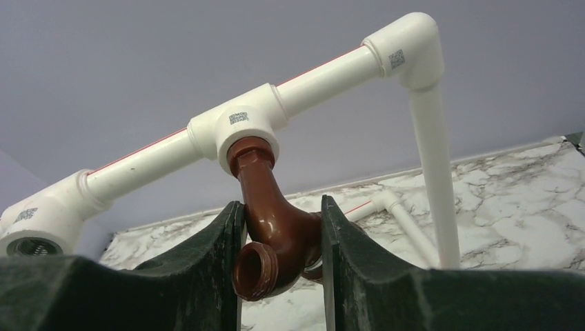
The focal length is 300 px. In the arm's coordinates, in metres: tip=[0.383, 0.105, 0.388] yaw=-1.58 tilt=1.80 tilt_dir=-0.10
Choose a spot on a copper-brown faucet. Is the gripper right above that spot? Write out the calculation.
Copper-brown faucet: pixel (272, 214)
Spot straight below the gripper: (283, 205)
Error right in the picture ≈ -0.002 m
Error up in the picture ≈ -0.013 m
Picture right, in the arm's axes = (cos(yaw), sin(yaw)) = (cos(-1.58), sin(-1.58)) = (-0.009, -1.000)
Picture up, in the arm's axes = (-sin(yaw), cos(yaw)) = (1.000, -0.009)
Move = error right * picture right + error up * picture up = -0.002 * (-0.009, -1.000) + (-0.013) * (1.000, -0.009) = (-0.013, 0.002) m
New position = tip + move = (0.383, 0.105) + (-0.013, 0.002) = (0.370, 0.107) m
Length of the move = sqrt((-0.013)^2 + 0.002^2) = 0.013 m
Lined up (within 0.02 m)? 0.013 < 0.02, so yes
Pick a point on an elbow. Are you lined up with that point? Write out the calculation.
Elbow: pixel (408, 48)
Spot straight below the gripper: (283, 205)
Error right in the picture ≈ 0.093 m
Error up in the picture ≈ 0.094 m
Picture right, in the arm's axes = (cos(yaw), sin(yaw)) = (cos(-1.58), sin(-1.58)) = (-0.009, -1.000)
Picture up, in the arm's axes = (-sin(yaw), cos(yaw)) = (1.000, -0.009)
Move = error right * picture right + error up * picture up = 0.093 * (-0.009, -1.000) + 0.094 * (1.000, -0.009) = (0.093, -0.094) m
New position = tip + move = (0.383, 0.105) + (0.093, -0.094) = (0.476, 0.011) m
Length of the move = sqrt(0.093^2 + (-0.094)^2) = 0.132 m
Lined up (within 0.02 m)? 0.132 >= 0.02, so no
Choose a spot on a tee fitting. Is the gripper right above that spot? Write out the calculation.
Tee fitting: pixel (242, 127)
Spot straight below the gripper: (283, 205)
Error right in the picture ≈ -0.015 m
Error up in the picture ≈ 0.045 m
Picture right, in the arm's axes = (cos(yaw), sin(yaw)) = (cos(-1.58), sin(-1.58)) = (-0.009, -1.000)
Picture up, in the arm's axes = (-sin(yaw), cos(yaw)) = (1.000, -0.009)
Move = error right * picture right + error up * picture up = -0.015 * (-0.009, -1.000) + 0.045 * (1.000, -0.009) = (0.045, 0.015) m
New position = tip + move = (0.383, 0.105) + (0.045, 0.015) = (0.428, 0.120) m
Length of the move = sqrt(0.045^2 + 0.015^2) = 0.047 m
Lined up (within 0.02 m)? 0.047 >= 0.02, so no
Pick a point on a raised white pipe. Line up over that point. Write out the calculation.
Raised white pipe: pixel (325, 68)
Spot straight below the gripper: (283, 205)
Error right in the picture ≈ 0.039 m
Error up in the picture ≈ 0.092 m
Picture right, in the arm's axes = (cos(yaw), sin(yaw)) = (cos(-1.58), sin(-1.58)) = (-0.009, -1.000)
Picture up, in the arm's axes = (-sin(yaw), cos(yaw)) = (1.000, -0.009)
Move = error right * picture right + error up * picture up = 0.039 * (-0.009, -1.000) + 0.092 * (1.000, -0.009) = (0.092, -0.040) m
New position = tip + move = (0.383, 0.105) + (0.092, -0.040) = (0.475, 0.065) m
Length of the move = sqrt(0.092^2 + (-0.040)^2) = 0.100 m
Lined up already (within 0.02 m)? 0.100 >= 0.02, so no
